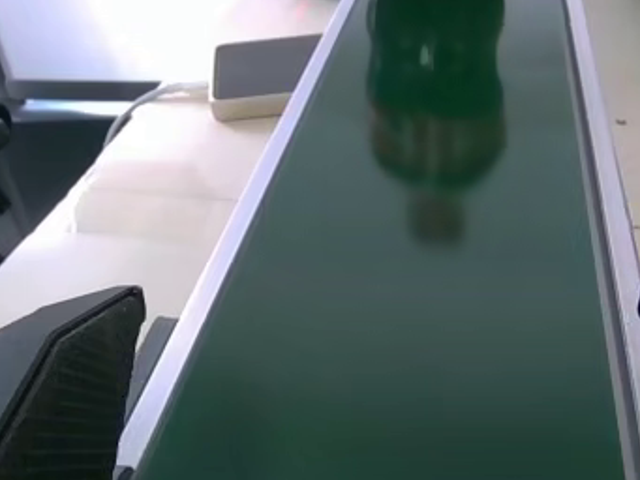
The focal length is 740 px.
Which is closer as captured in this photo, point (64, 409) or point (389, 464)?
point (64, 409)

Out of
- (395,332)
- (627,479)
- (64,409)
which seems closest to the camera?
(64,409)

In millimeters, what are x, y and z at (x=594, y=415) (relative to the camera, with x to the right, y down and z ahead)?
(44, 28, 119)

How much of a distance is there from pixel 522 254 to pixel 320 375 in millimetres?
52

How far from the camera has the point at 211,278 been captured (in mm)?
155

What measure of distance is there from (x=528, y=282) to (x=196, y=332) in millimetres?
65

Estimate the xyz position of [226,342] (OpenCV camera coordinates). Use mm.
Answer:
(-18, 19, 139)

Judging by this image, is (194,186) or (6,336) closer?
(6,336)

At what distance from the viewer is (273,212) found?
174mm

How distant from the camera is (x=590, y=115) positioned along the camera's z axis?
0.198 meters

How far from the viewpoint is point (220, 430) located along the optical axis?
4.84 inches

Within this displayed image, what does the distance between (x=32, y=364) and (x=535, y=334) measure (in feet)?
0.301

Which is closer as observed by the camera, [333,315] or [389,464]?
[389,464]

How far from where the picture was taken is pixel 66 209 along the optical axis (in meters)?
0.355

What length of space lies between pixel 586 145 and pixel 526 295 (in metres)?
0.062

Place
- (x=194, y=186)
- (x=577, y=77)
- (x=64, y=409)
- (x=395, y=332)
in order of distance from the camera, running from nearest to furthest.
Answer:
(x=64, y=409), (x=395, y=332), (x=577, y=77), (x=194, y=186)

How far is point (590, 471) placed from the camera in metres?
0.110

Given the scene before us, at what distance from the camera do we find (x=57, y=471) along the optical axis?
0.072 meters

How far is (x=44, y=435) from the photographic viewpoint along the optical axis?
0.070 meters

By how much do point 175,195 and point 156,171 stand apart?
0.090 ft

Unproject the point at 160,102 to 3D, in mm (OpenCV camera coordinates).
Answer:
(-93, -80, 434)

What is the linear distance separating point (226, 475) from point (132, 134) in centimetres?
31.9

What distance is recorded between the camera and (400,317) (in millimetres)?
142
